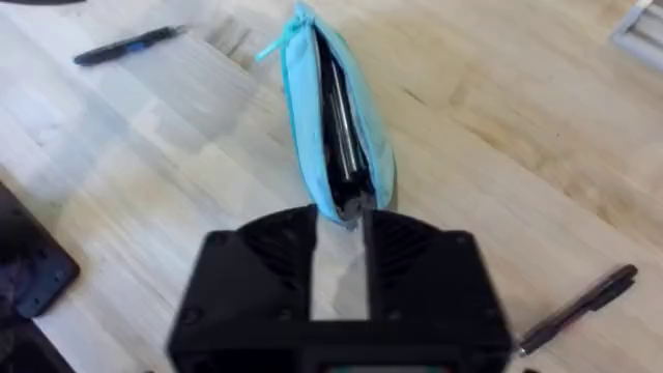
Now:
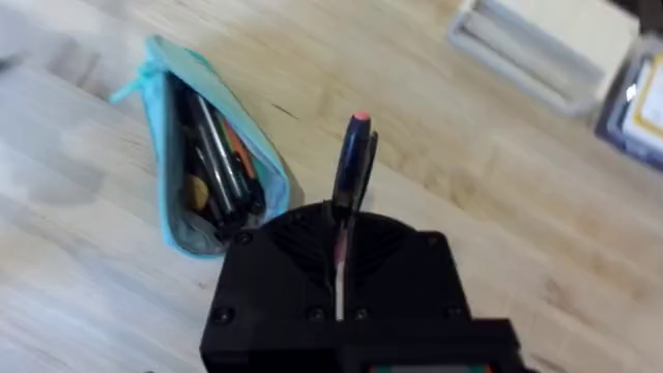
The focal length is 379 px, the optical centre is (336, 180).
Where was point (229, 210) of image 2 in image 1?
[346, 180]
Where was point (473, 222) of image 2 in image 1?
[627, 245]
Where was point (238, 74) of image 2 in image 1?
[372, 56]
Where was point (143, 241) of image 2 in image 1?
[256, 202]
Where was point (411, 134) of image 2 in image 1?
[554, 134]
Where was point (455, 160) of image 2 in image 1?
[607, 169]
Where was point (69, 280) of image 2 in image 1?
[186, 226]
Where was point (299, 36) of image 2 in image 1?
[439, 25]
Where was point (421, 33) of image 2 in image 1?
[576, 30]
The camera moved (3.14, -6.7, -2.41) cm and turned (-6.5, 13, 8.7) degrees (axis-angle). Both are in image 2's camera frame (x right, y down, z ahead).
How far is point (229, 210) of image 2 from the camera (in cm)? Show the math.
Same point in image 1: (346, 180)
Lens distortion: small
With the camera's turn undone = (346, 180) rotated by (6.5, -13, -8.7) degrees = (256, 141)
Shift in y = 141 − 210 = -69 px
Pixels from centre = 141 − 180 = -39 px
Depth = (focal length × move down − pixels from centre × move ahead) / shift = (379 × (-6.7) − (-39) × (-2.41)) / (-69) = (-2539.3 − 93.99) / (-69) = -2633.29 / (-69) = 38.2 cm
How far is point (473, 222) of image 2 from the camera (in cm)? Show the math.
Same point in image 1: (627, 245)
Lens distortion: small
With the camera's turn undone = (627, 245) rotated by (6.5, -13, -8.7) degrees = (510, 163)
Shift in y = 163 − 222 = -59 px
Pixels from centre = 163 − 180 = -17 px
Depth = (focal length × move down − pixels from centre × move ahead) / shift = (379 × (-6.7) − (-17) × (-2.41)) / (-59) = (-2539.3 − 40.97) / (-59) = -2580.27 / (-59) = 43.7 cm
